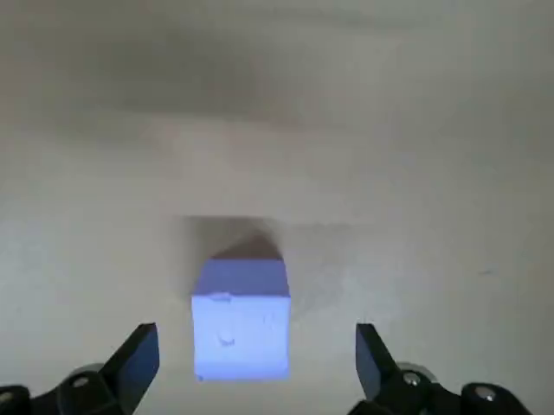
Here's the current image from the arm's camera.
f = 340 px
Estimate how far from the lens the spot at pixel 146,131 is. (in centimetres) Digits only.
23.2
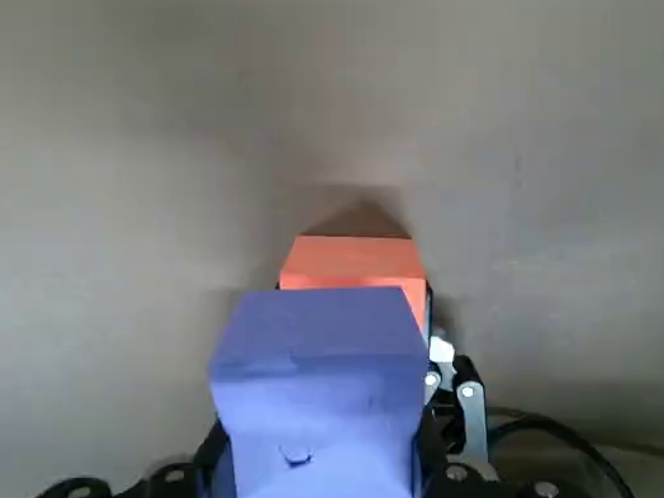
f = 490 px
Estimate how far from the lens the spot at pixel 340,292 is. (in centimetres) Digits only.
17.4
